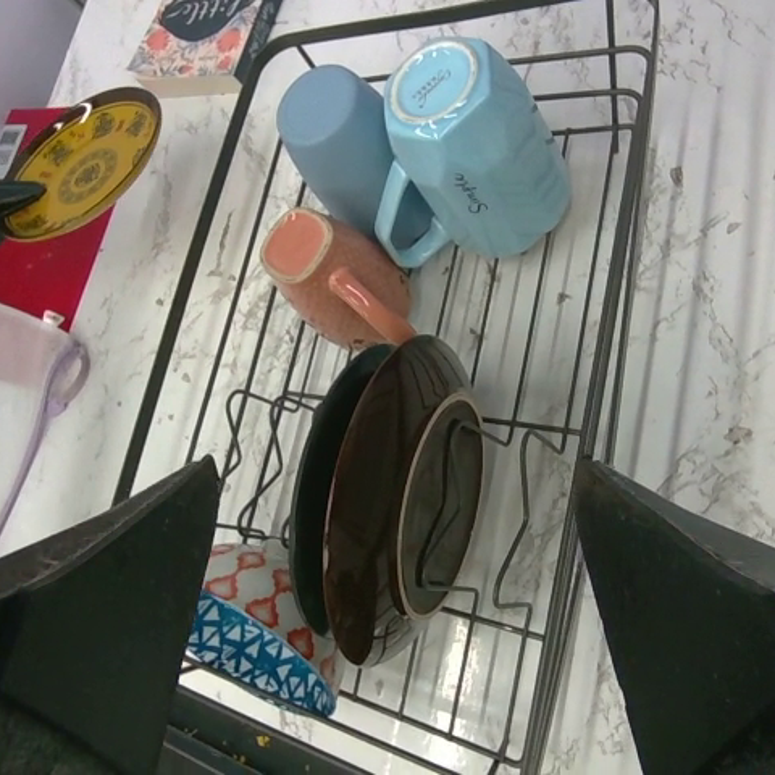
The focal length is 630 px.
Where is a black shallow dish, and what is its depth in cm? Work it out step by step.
Pixel: (331, 418)
Opposite edges: (299, 611), (358, 355)
Span in pixels = √((358 − 299)² + (611 − 355)²) = 263 px
Physical span ≈ 11.6 cm
Distance = focal length × physical span / span in pixels = 630 × 11.6 / 263 = 27.8 cm
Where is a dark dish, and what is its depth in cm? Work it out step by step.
Pixel: (422, 378)
Opposite edges: (354, 662), (424, 337)
Span in pixels = √((424 − 354)² + (662 − 337)²) = 332 px
Physical span ≈ 14.6 cm
Distance = focal length × physical span / span in pixels = 630 × 14.6 / 332 = 27.7 cm
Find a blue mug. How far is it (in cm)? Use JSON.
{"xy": [467, 129], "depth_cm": 29.9}
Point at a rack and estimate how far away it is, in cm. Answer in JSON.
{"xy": [536, 322], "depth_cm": 39.4}
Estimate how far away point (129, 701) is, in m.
0.102
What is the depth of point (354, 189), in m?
0.364
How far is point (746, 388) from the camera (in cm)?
33.3
